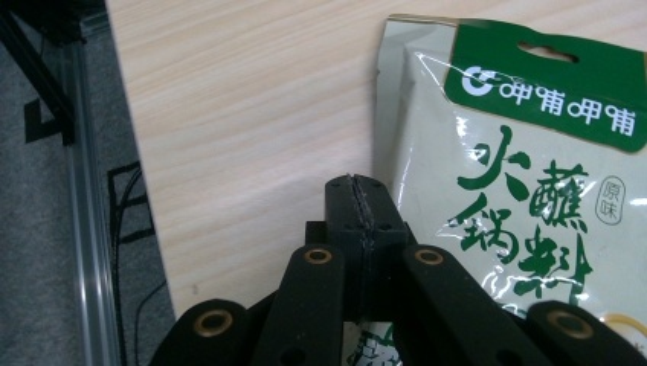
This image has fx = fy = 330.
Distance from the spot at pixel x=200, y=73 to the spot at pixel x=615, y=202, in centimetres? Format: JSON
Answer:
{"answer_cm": 17.7}
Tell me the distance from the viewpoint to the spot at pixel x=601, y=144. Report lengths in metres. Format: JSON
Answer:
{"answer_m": 0.122}
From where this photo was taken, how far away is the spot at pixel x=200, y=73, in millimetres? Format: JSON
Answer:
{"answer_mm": 155}
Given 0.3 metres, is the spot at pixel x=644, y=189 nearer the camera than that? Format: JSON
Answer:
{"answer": true}
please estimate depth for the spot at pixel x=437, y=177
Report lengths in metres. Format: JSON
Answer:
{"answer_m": 0.123}
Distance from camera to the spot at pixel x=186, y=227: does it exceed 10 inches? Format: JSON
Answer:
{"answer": false}
